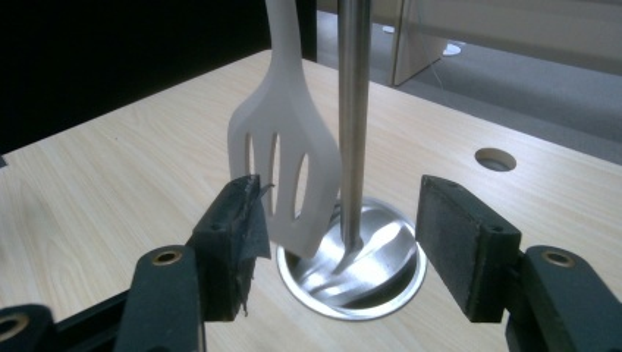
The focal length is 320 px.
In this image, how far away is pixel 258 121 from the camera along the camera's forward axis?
172 mm

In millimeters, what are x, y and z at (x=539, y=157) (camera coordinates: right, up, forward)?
(290, 23, 402)

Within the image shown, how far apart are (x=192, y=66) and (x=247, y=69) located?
262 millimetres

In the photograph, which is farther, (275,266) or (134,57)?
(134,57)

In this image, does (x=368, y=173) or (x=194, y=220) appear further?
(x=368, y=173)

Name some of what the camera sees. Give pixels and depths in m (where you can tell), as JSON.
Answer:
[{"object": "spatula blade", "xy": [286, 172]}, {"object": "post", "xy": [354, 116], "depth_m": 0.219}]

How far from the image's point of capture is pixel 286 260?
308 mm

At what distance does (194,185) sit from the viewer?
0.404 m

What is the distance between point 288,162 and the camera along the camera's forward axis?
17.0 centimetres

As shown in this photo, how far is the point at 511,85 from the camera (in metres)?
2.104

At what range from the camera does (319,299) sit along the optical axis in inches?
10.97

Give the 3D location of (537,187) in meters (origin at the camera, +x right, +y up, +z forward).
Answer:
(0.261, -0.013, 0.363)

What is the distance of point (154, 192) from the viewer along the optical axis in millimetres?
399

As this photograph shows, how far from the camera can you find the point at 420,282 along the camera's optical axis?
28.4cm

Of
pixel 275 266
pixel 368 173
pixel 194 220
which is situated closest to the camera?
pixel 275 266

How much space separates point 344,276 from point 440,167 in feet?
0.649

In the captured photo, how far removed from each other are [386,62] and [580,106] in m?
1.218

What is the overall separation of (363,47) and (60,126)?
74.9 centimetres
